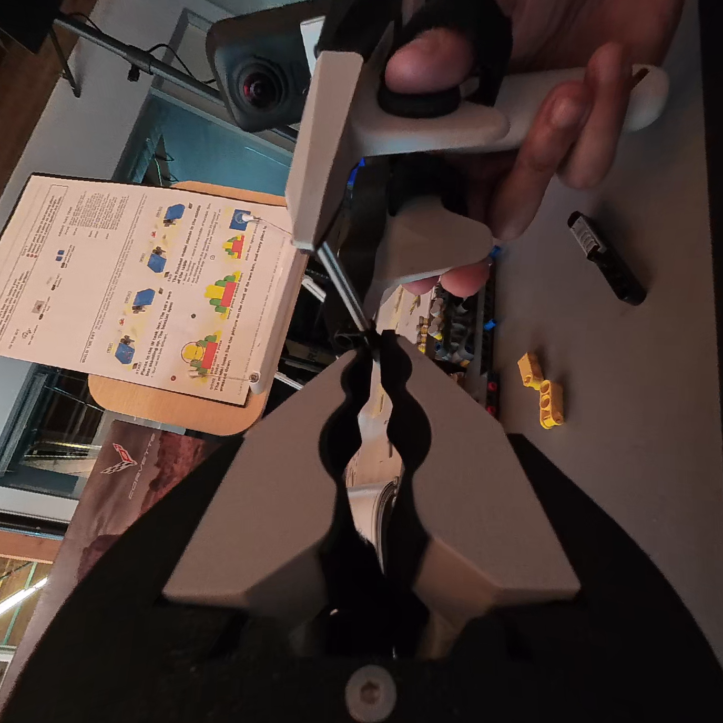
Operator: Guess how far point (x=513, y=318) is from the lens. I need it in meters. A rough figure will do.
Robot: It's about 0.26 meters away.
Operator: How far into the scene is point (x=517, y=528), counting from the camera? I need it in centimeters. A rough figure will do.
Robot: Roughly 7 centimeters from the viewpoint.
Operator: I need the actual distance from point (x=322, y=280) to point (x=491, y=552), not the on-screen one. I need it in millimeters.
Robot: 705 millimeters or so.
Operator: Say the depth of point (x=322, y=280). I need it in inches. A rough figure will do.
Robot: 29 inches, roughly.
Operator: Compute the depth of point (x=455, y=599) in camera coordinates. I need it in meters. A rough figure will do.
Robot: Somewhere near 0.06 meters.
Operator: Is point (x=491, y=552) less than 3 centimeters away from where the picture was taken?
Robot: no
